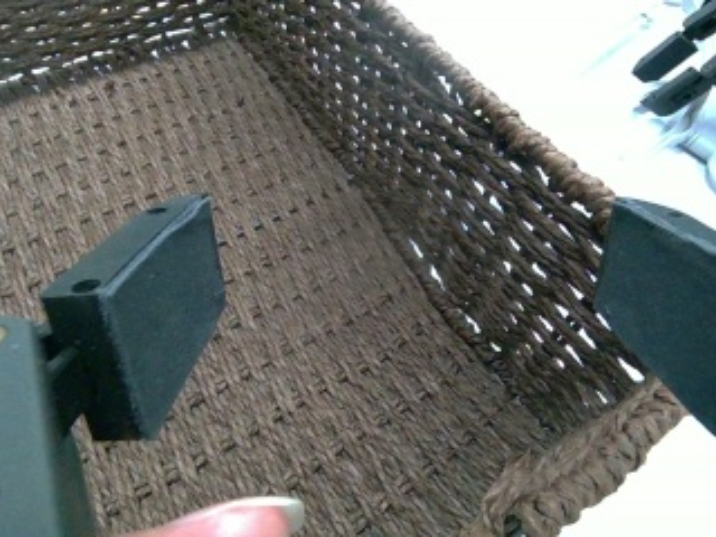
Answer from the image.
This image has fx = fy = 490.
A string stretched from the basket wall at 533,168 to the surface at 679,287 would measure 89 mm.
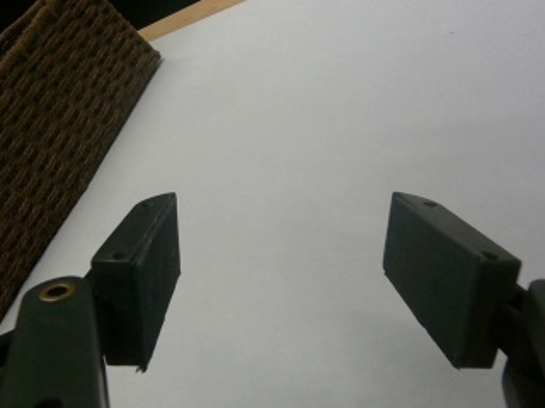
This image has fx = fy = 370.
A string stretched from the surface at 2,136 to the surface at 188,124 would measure 165 mm.
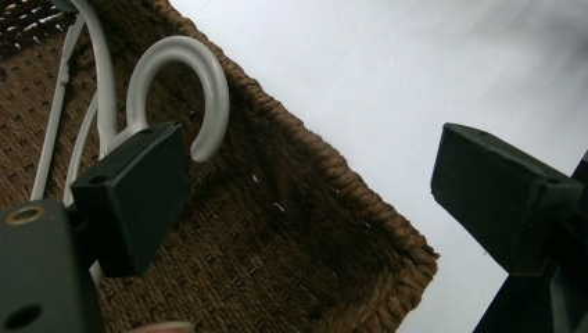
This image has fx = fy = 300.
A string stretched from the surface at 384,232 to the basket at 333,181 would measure 25 mm.
